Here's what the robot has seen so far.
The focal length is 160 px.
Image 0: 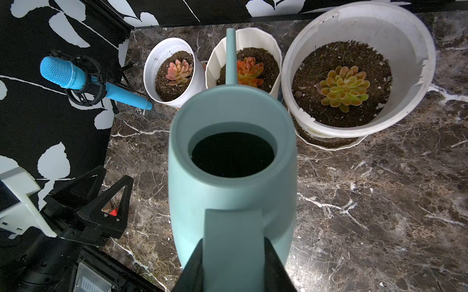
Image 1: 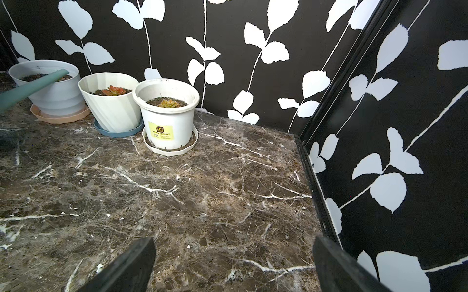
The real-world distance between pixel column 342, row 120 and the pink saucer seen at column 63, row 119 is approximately 0.87 m.
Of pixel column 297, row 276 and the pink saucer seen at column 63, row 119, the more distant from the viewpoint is the pink saucer seen at column 63, row 119.
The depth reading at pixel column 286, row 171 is 0.54 m.
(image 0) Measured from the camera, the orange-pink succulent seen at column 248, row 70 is 0.30 m away.
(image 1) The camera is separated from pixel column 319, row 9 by 0.48 m.
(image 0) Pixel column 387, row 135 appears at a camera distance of 0.31 m.
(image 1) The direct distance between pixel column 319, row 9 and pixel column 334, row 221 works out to 0.59 m.
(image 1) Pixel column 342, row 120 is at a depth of 0.55 m.
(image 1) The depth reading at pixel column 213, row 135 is 0.59 m.
